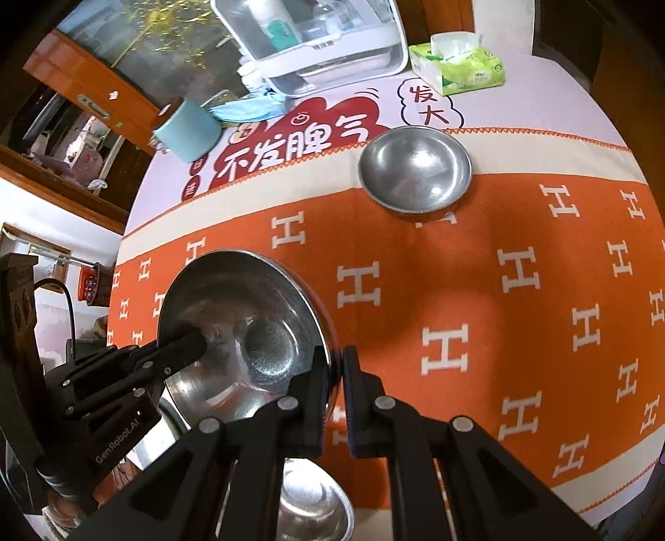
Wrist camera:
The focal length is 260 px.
Measured point to point, the surface at (540, 292) and the surface at (435, 391) are 148 mm apart.
Relative to the camera, the surface at (309, 168) sits at a depth of 320 mm.
The surface at (368, 250) lies at roughly 267 mm from the camera.
The depth of the surface at (400, 382) is 226 mm.
The surface at (540, 292) is at a depth of 195 mm.
distance from the surface at (368, 250) to the surface at (400, 382) is roughly 139 mm
The camera is separated from the surface at (435, 391) by 213 mm.
Comparing the surface at (305, 325) with the surface at (417, 97), the object at greater depth is the surface at (417, 97).
